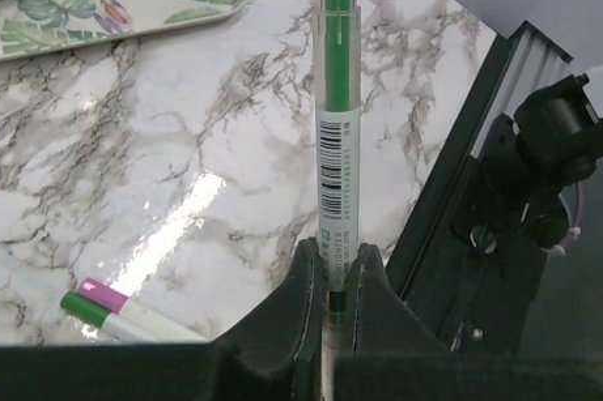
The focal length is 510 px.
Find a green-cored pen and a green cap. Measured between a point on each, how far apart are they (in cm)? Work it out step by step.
Green-cored pen: at (338, 11), depth ≈ 10.1 cm
Green cap: at (88, 311), depth ≈ 33.3 cm
Offset in the image plane ≈ 21.1 cm
Depth offset = 33.3 − 10.1 = 23.2 cm
Straight-line distance = √(offset in the image plane² + depth offset²) = √(21.1² + 23.2²) = 31.4 cm
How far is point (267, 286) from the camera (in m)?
0.404
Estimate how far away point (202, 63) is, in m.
0.473
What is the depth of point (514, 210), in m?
0.553
